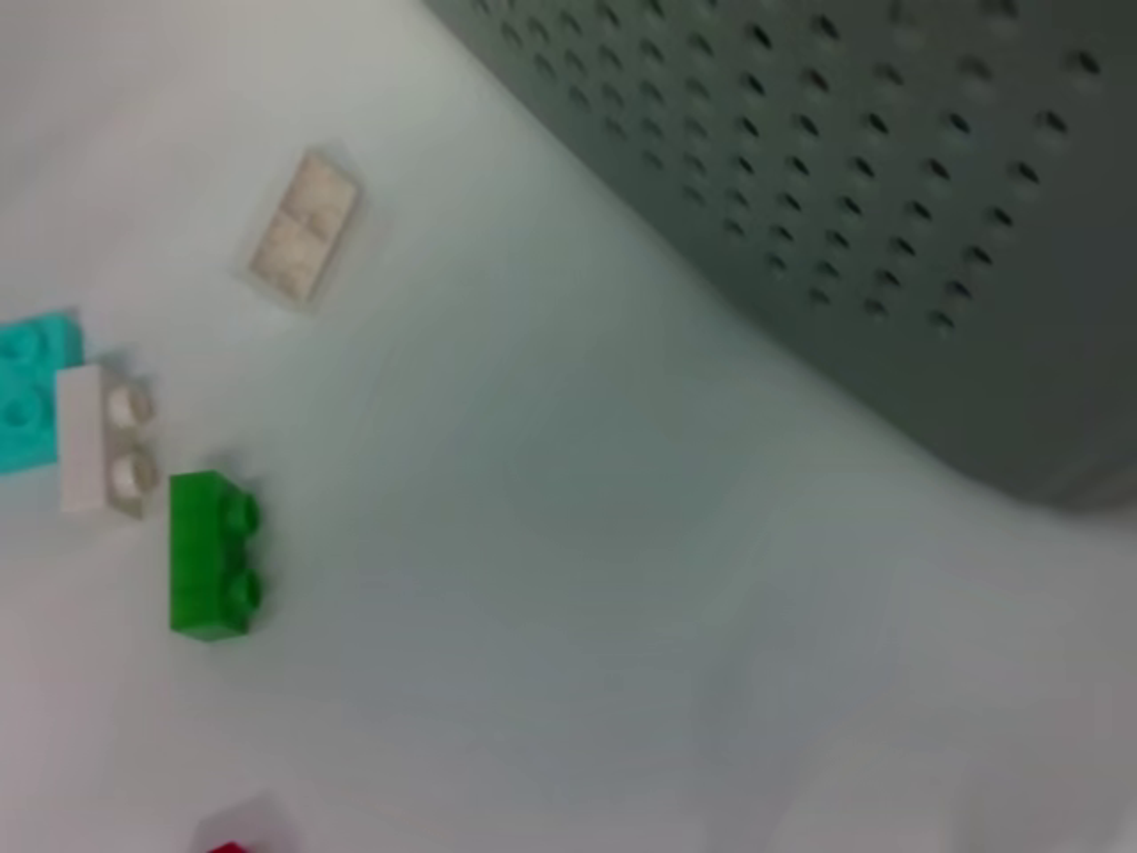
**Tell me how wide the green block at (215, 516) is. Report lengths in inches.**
0.6 in

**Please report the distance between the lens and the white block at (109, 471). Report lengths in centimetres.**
22.4 cm

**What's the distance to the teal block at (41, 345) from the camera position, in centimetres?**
23.4 cm

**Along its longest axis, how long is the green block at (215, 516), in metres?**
0.033 m

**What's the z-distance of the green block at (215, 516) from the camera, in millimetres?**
214 mm

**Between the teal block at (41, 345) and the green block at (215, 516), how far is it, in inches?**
2.3 in

